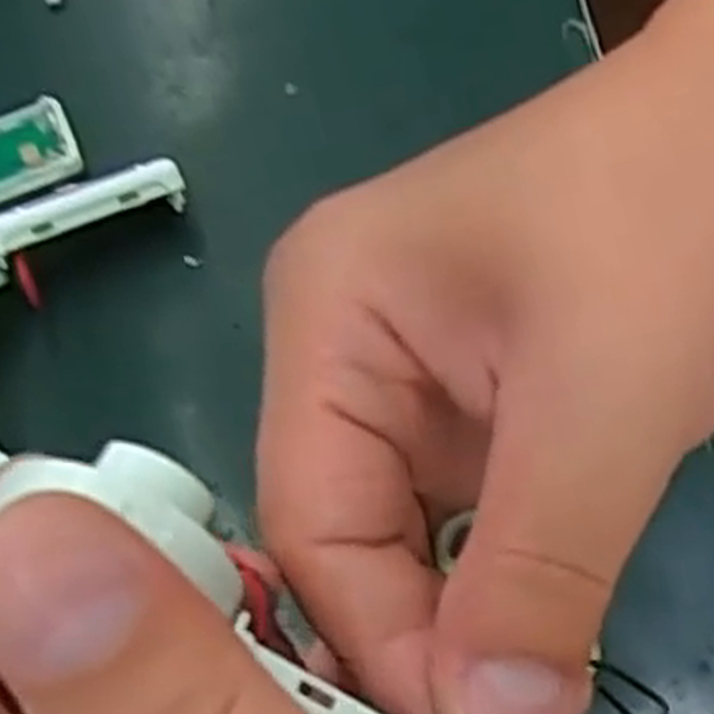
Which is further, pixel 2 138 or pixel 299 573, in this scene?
pixel 2 138

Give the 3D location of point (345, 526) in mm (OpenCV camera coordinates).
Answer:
(-2, 26, 189)

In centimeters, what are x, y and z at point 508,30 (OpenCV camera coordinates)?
(4.8, -10.3, 39.7)

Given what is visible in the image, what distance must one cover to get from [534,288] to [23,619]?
9.2cm

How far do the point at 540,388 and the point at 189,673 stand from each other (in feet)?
0.238

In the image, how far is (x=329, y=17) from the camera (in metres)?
0.395

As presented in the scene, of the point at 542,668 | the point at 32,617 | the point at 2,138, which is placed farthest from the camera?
the point at 2,138

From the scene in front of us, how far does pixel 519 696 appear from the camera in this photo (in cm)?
17.3

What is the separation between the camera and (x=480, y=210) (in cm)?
19.2

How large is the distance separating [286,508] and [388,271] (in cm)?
4.0

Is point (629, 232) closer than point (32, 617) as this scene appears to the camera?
No

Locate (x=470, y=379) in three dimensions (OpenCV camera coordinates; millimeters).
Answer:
(18, 4, 194)

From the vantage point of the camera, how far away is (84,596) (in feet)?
0.440

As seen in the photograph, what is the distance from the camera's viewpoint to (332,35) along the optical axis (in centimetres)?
39.3

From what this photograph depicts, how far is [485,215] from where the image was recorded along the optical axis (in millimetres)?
191

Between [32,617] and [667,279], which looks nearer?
[32,617]

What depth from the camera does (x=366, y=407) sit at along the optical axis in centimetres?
19.1

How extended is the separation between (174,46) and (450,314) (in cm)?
24.6

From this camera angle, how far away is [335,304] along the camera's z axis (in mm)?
191

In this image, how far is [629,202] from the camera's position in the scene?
0.191 meters

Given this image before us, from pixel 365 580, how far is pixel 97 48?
26.2 cm

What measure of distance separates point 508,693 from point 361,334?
5.9 cm

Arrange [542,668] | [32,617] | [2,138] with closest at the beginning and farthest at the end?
[32,617]
[542,668]
[2,138]
